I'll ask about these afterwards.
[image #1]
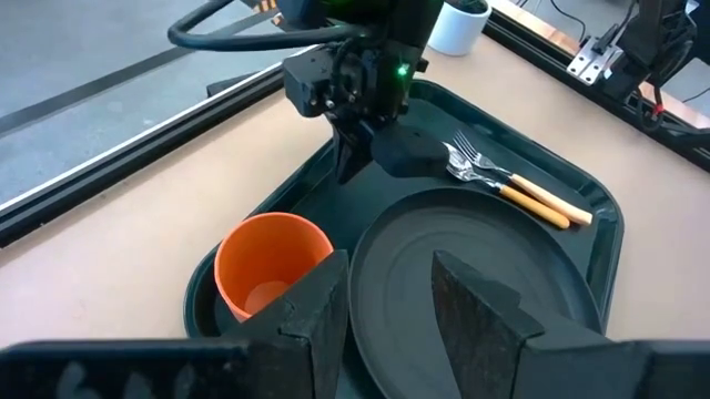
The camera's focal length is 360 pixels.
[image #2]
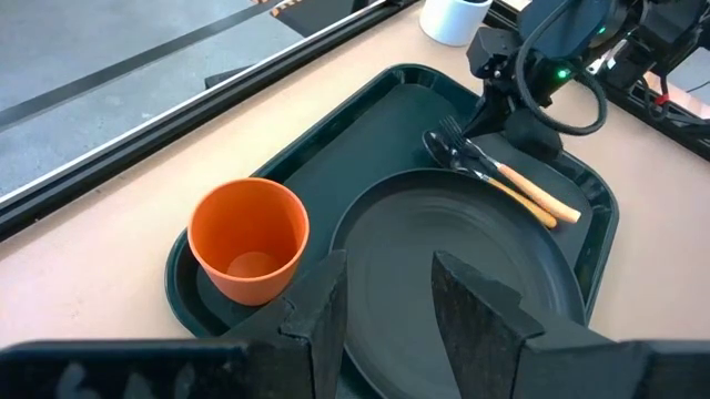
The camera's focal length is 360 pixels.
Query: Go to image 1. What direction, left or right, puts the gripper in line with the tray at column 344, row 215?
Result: left
